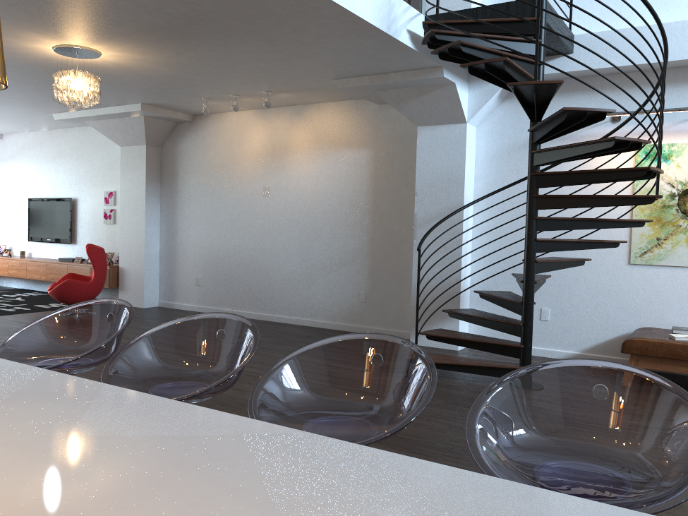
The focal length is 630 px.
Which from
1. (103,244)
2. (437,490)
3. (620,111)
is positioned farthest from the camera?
(103,244)

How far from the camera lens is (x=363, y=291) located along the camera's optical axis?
8.04m

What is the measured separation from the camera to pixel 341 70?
6.58 metres

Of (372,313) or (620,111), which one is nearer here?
(620,111)

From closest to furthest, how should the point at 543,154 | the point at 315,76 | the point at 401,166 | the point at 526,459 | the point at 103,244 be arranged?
the point at 526,459, the point at 543,154, the point at 315,76, the point at 401,166, the point at 103,244

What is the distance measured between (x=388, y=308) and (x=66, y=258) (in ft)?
20.3

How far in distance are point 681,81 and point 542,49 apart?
5.84 feet

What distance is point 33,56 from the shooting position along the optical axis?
634cm

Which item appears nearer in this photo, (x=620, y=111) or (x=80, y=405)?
(x=80, y=405)

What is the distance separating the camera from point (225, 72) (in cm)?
678

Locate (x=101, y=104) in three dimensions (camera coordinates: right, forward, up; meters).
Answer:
(-3.41, 8.79, 2.17)

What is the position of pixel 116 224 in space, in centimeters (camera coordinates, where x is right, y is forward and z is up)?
(-383, 1052, 57)

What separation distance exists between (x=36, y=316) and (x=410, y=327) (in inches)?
203

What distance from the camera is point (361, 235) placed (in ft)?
26.3

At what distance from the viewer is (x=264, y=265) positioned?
8.88 meters

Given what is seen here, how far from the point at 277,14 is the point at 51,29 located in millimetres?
2093

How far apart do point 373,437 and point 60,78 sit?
5.64 metres

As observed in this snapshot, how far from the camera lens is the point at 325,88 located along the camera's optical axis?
7437 mm

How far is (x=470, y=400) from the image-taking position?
499 centimetres

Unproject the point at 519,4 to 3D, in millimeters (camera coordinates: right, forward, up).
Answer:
(1516, 5421, 2186)

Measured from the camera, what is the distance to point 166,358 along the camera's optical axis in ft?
7.39

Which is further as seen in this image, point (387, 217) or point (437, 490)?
point (387, 217)

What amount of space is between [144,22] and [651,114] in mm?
4863
